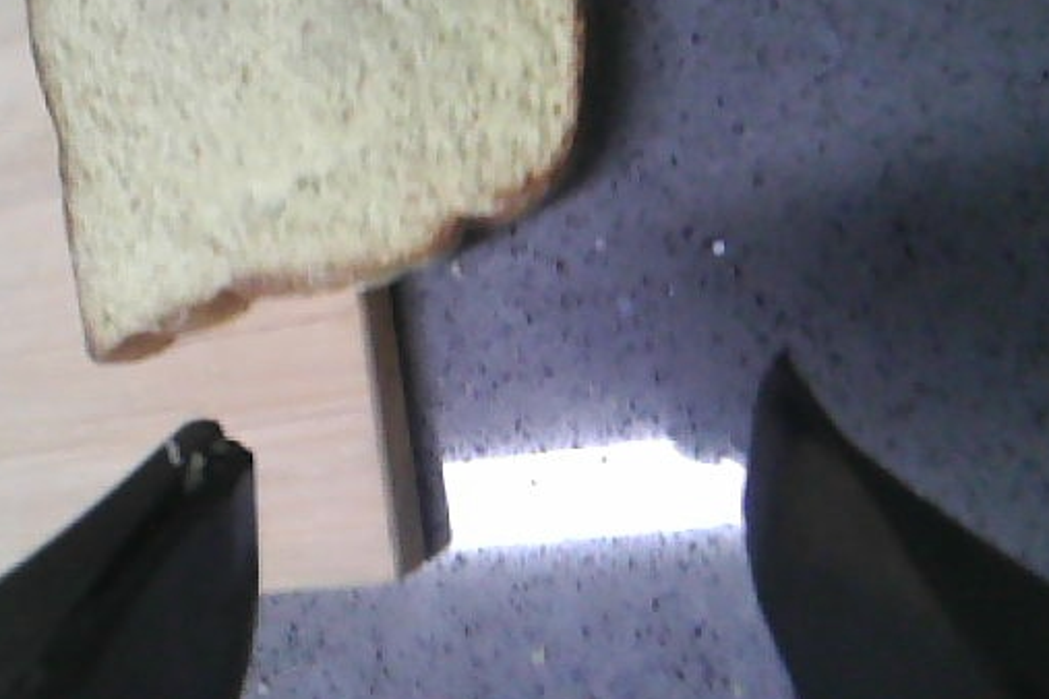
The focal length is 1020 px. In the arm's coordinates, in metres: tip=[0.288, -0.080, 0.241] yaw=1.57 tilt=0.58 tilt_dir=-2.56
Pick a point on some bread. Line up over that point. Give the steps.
Bread: pixel (309, 34)
Spot straight below the gripper: (684, 399)
Gap right in the image ≈ -0.081 m
Gap up in the image ≈ 0.089 m
Image right, in the arm's axes = (cos(yaw), sin(yaw)) = (cos(1.57), sin(1.57)) = (0.001, 1.000)
Image up, in the arm's axes = (-sin(yaw), cos(yaw)) = (-1.000, 0.001)
Move = gap right × image right + gap up × image up = -0.081 × (0.001, 1.000) + 0.089 × (-1.000, 0.001) = (-0.089, -0.081) m
Goal = tip + move = (0.288, -0.080) + (-0.089, -0.081) = (0.199, -0.161) m
Length of the move = √((-0.089)² + (-0.081)²) = 0.120 m
Lined up already (within 0.02 m)? 0.120 ≥ 0.02, so no
